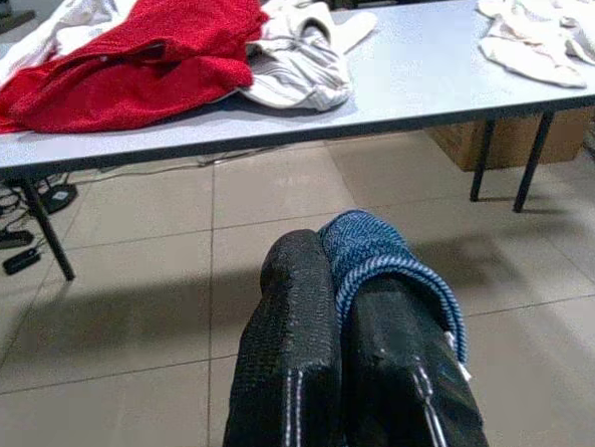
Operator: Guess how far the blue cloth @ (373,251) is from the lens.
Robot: about 0.075m
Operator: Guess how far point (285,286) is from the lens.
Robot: about 0.068m
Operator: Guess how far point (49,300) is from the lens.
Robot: about 1.157m
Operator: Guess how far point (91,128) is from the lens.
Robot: about 0.449m
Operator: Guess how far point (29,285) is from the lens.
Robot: about 1.204m
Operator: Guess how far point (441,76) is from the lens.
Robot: about 0.551m
